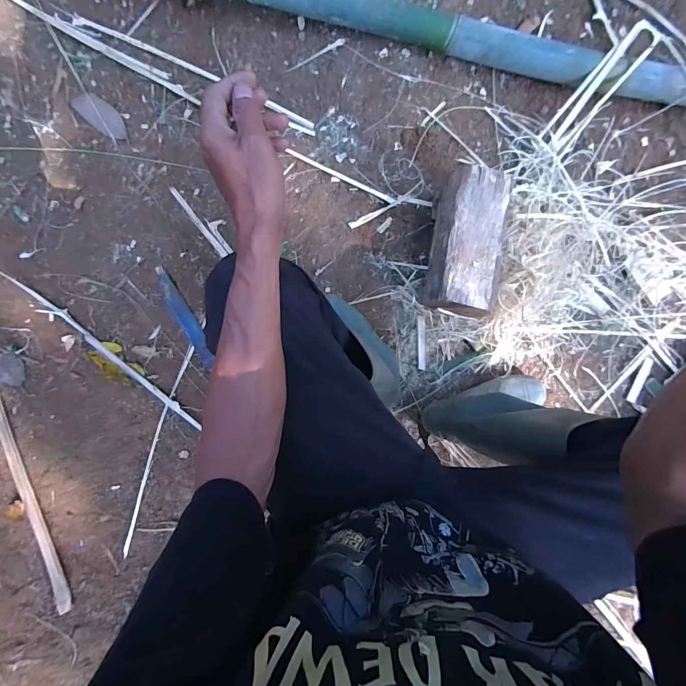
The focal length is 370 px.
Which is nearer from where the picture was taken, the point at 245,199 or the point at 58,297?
the point at 245,199

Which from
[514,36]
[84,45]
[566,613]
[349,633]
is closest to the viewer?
[349,633]

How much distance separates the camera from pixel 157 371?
31.44 inches

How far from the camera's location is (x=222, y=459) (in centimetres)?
31.8

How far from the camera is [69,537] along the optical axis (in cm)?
77.4

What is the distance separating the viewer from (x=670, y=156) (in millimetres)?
868

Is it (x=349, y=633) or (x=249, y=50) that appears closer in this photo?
(x=349, y=633)

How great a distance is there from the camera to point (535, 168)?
0.81m

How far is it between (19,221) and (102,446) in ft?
1.73

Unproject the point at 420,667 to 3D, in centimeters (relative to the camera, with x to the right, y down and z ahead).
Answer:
(4.2, 17.7, 20.2)

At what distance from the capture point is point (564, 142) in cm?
82.2

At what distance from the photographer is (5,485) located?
77.8 cm

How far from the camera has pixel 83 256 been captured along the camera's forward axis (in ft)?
2.75

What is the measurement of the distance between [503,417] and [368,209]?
517mm

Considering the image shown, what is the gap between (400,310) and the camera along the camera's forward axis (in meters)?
0.81

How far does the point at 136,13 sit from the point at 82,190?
44.7 cm

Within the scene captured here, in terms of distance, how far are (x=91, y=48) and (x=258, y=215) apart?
95.3 cm

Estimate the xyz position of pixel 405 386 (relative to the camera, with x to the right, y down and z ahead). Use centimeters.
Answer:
(13.4, 9.4, 79.8)

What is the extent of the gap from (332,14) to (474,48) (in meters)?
0.32

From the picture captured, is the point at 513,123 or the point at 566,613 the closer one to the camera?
the point at 566,613

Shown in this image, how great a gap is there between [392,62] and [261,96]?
0.70 m

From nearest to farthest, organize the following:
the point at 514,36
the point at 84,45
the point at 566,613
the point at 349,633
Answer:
the point at 349,633
the point at 566,613
the point at 514,36
the point at 84,45

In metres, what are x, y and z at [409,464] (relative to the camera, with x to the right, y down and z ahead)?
(0.077, 0.141, 0.431)
